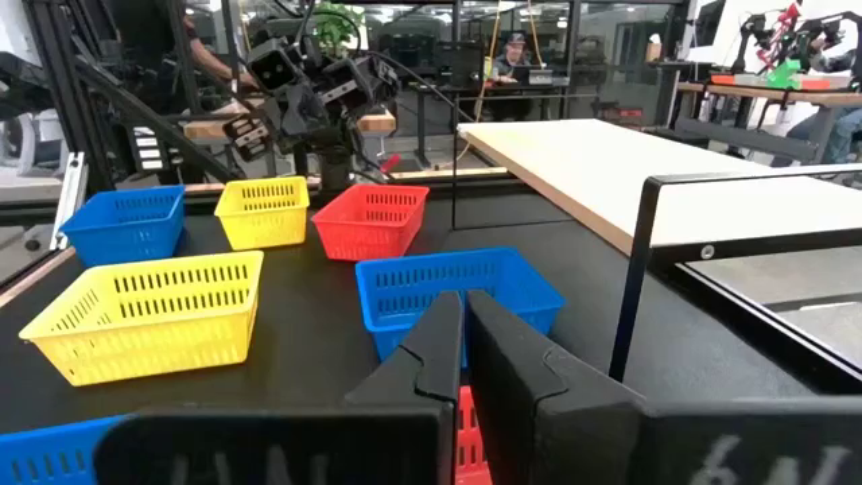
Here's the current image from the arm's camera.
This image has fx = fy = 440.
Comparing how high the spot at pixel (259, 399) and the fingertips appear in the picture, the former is lower.
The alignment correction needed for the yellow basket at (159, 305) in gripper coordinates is 11 inches to the left and 6 inches down.
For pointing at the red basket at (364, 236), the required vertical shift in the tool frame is down.
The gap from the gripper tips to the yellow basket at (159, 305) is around 16 inches.
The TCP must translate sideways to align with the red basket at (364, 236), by 3 inches to the left.
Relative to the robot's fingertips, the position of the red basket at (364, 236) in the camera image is higher.
